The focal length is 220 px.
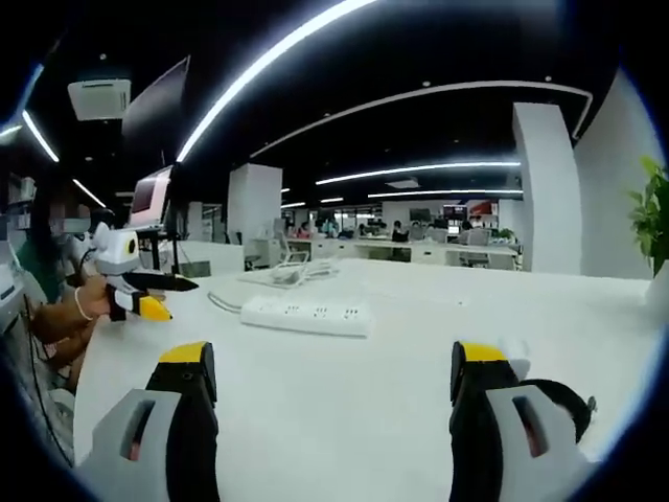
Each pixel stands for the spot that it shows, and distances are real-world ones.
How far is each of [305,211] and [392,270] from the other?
4689 mm

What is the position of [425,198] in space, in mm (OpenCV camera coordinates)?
(2240, -1265, 4916)

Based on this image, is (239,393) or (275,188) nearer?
(239,393)

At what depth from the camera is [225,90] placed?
197.0cm

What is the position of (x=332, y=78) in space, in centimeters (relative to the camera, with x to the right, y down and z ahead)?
(-0.6, -214.5, 215.2)

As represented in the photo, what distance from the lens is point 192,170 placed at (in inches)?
181.36

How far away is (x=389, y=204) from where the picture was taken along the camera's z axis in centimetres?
507.0

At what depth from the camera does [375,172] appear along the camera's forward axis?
476.7 cm

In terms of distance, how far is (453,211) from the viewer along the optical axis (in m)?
4.725

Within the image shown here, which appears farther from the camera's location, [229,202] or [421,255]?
[229,202]

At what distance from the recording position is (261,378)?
7.79 inches

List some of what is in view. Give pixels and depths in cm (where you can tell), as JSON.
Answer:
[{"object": "strip", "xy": [305, 314], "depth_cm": 31.6}, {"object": "monitor", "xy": [148, 196], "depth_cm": 69.2}, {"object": "charger", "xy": [514, 358]}]

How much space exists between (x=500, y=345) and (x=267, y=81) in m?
3.218

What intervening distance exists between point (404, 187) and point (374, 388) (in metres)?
5.254

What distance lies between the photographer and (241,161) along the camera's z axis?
15.163ft

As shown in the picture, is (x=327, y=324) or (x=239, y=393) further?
(x=327, y=324)

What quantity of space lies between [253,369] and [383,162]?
5111 mm

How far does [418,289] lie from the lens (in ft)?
1.905
